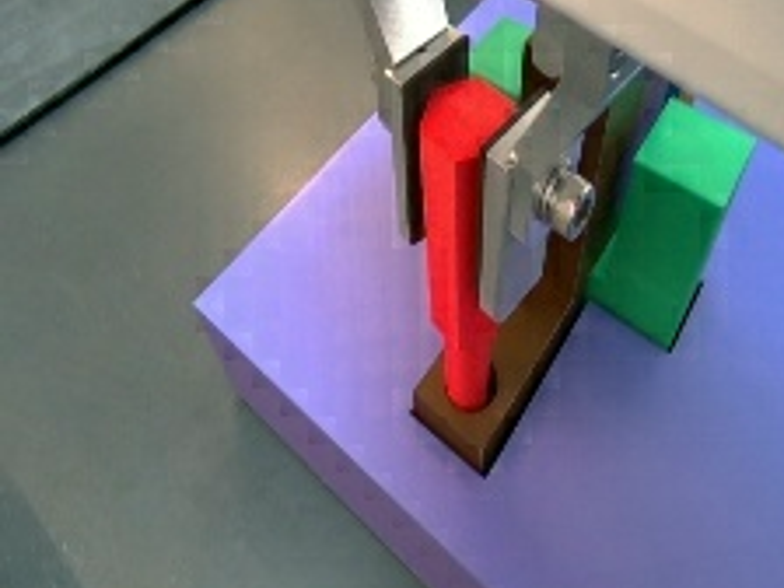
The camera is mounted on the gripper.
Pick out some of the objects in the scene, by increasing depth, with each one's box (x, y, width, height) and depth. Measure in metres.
green block: [588, 98, 168, 252]; 0.174 m
brown block: [413, 52, 231, 424]; 0.200 m
green block: [469, 18, 63, 84]; 0.201 m

